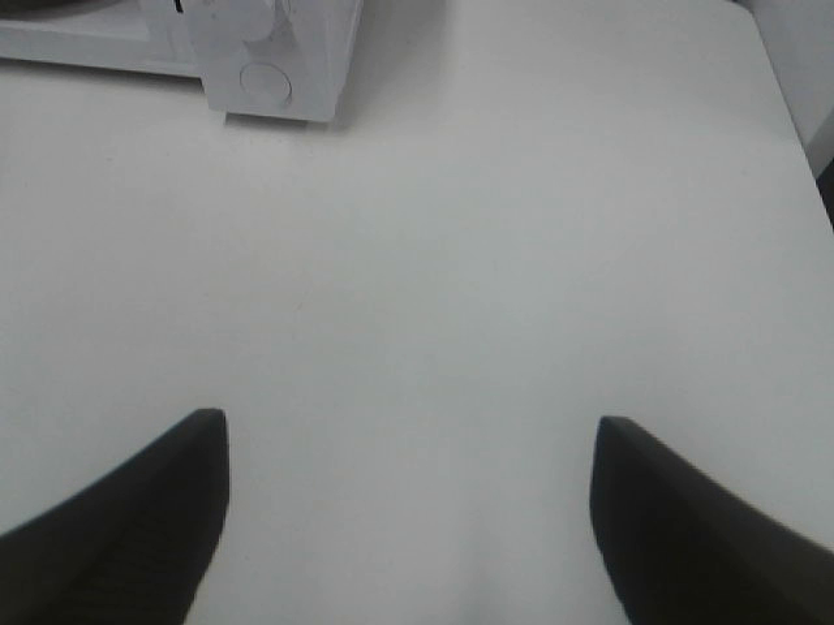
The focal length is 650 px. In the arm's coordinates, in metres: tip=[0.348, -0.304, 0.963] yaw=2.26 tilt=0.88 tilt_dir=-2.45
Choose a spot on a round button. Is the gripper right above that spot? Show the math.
Round button: pixel (265, 81)
Where the gripper would land: (409, 575)
Offset right in the picture ≈ -0.090 m
Offset up in the picture ≈ 0.283 m
Picture right, in the arm's axes = (cos(yaw), sin(yaw)) = (cos(2.26), sin(2.26)) = (-0.636, 0.772)
Picture up, in the arm's axes = (-sin(yaw), cos(yaw)) = (-0.772, -0.636)
Move = offset right * picture right + offset up * picture up = -0.090 * (-0.636, 0.772) + 0.283 * (-0.772, -0.636) = (-0.161, -0.249) m
New position = tip + move = (0.348, -0.304) + (-0.161, -0.249) = (0.187, -0.553) m
Length of the move = sqrt((-0.161)^2 + (-0.249)^2) = 0.297 m
Lined up (within 0.02 m)? 0.297 >= 0.02, so no
